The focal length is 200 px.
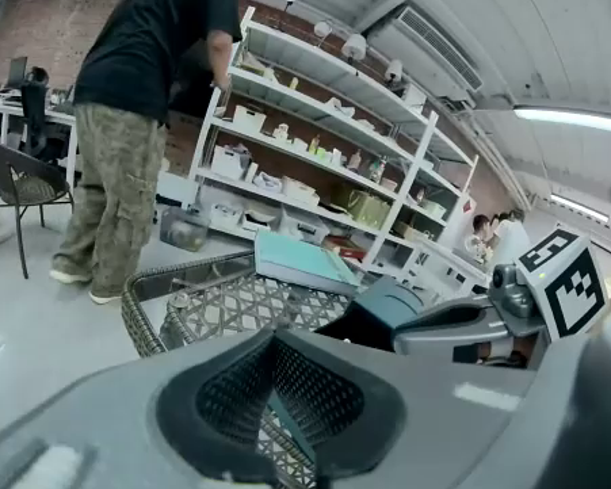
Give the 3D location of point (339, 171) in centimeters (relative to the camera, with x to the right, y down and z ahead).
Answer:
(32.0, -66.0, 181.5)

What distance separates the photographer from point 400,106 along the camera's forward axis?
170.7cm

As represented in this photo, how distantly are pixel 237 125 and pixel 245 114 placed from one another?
10.6 cm

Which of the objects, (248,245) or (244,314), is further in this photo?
(248,245)

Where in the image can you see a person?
(137, 94)

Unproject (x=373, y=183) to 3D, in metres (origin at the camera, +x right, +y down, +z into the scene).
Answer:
(0.670, -0.583, 1.947)

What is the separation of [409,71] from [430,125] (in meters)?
0.879

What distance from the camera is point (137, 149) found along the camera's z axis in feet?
1.661

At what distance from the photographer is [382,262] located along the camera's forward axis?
2.755 meters

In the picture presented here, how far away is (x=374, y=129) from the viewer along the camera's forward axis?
232.3 centimetres

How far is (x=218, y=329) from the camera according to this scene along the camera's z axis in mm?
263

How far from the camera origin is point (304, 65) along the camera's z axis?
5.169 ft

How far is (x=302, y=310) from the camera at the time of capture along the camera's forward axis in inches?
15.41

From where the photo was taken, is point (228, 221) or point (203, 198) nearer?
point (228, 221)

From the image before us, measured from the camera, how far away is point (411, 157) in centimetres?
192.9

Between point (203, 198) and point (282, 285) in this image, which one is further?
point (203, 198)

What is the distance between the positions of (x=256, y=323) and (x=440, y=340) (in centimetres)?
24.9

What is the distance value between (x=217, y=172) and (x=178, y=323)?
1.494m
